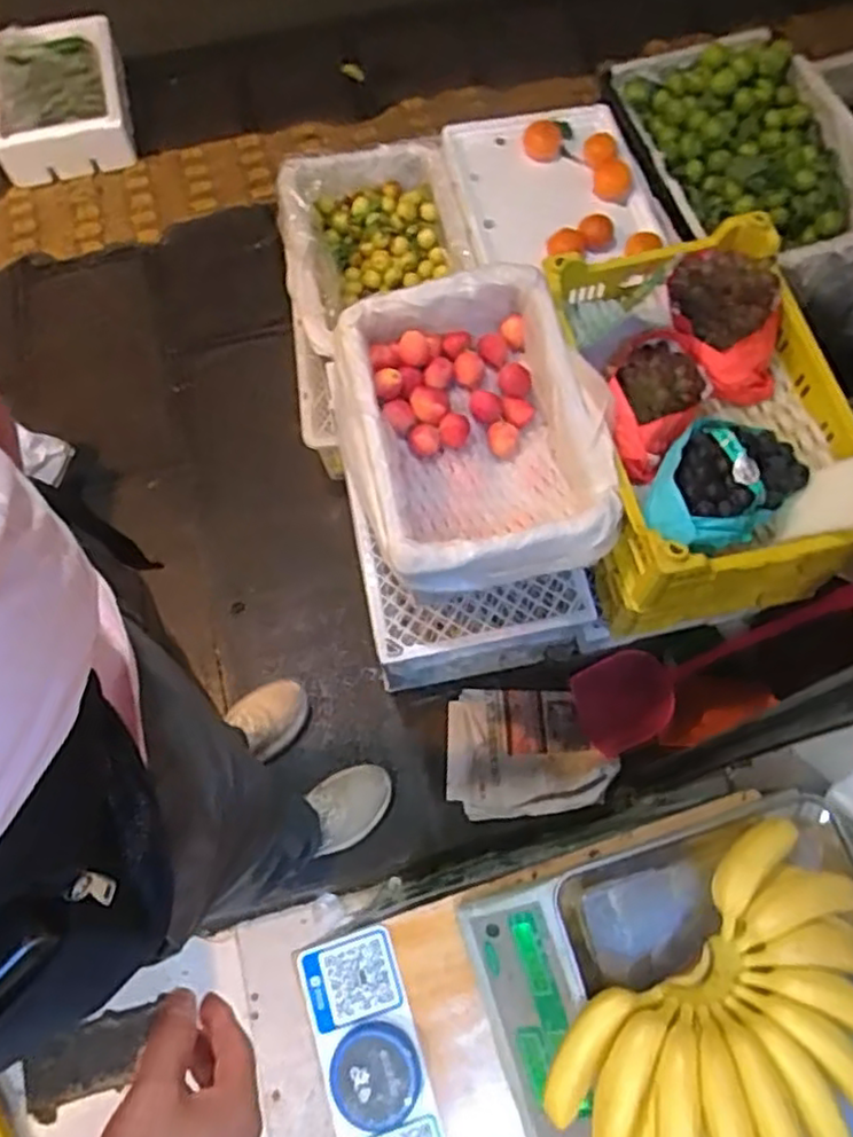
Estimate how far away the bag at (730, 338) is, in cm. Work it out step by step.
Edges: (723, 249), (724, 403)
Actual span: about 19.0 cm
Apparent span = sqrt((724 - 723)^2 + (403 - 249)^2) = 154 px
Focal length: about 770 px
Depth = focal length * actual span / apparent span = 770 * 19.0 / 154 = 95.0 cm
